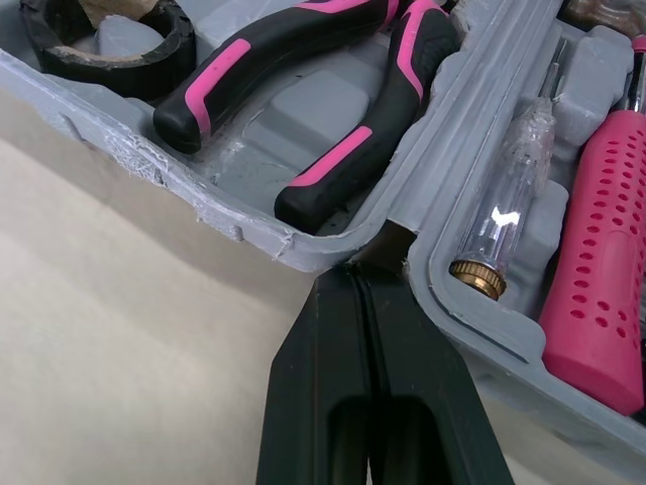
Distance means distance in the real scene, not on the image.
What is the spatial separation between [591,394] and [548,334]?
1.4 centimetres

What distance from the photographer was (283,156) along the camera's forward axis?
4.42 inches

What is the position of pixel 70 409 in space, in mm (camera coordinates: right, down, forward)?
(-54, 35, 83)

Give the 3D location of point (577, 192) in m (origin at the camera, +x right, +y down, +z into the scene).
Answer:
(0.075, -0.016, 0.117)

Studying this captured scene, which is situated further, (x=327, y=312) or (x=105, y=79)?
(x=105, y=79)

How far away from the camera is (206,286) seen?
100 millimetres

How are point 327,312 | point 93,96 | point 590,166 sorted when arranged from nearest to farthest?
point 327,312 < point 93,96 < point 590,166

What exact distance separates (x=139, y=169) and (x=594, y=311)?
0.113 metres

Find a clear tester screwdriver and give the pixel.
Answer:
[505,207]

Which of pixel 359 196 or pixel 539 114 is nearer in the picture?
pixel 359 196

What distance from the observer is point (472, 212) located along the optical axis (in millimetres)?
102

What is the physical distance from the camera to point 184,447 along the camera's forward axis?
83mm

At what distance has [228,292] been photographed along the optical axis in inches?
3.95

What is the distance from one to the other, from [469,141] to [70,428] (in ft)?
0.383

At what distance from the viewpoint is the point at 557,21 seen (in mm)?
163

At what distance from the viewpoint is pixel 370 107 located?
0.393ft

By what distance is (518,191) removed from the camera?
0.363 feet

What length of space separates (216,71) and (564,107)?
0.111 m
